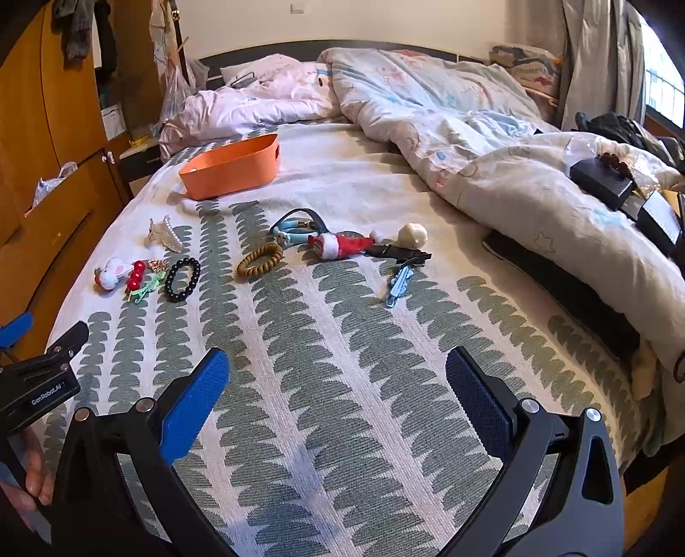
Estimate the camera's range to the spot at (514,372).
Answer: 176 millimetres
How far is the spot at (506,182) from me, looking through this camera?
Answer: 283 millimetres
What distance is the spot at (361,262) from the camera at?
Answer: 273 millimetres
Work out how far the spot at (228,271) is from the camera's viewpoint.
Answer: 300 millimetres
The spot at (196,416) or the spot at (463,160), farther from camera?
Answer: The spot at (463,160)
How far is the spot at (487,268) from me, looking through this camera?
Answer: 290 millimetres
